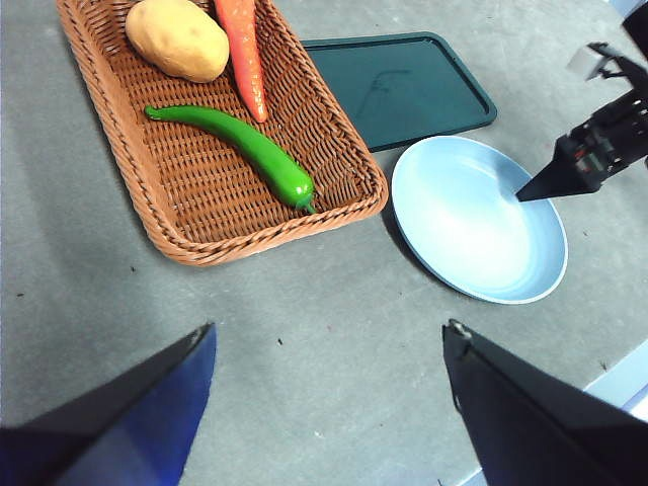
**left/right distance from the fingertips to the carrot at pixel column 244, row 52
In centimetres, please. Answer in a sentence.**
In the left-right direction, the carrot at pixel column 244, row 52 is displaced from the claw by 8.1 cm to the left.

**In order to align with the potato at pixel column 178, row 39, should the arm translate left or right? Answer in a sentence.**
Horizontally, the potato at pixel column 178, row 39 is offset from the gripper to the left.

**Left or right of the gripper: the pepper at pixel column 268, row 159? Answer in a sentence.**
Relative to the gripper, the pepper at pixel column 268, row 159 is on the left.

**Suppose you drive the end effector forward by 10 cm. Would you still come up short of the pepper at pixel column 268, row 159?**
Yep

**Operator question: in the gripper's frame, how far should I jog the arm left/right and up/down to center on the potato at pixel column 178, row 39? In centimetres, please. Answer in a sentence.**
It's 12.9 cm to the left and 9.5 cm up in the gripper's frame.

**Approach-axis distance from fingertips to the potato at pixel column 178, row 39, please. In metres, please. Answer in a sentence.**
The potato at pixel column 178, row 39 lies ahead of the gripper tips, along the gripper axis, by 0.318 m.

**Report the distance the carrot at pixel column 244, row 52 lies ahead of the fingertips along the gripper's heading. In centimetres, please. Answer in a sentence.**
Along where the gripper points, the separation between its tips and the carrot at pixel column 244, row 52 is 35.3 cm.

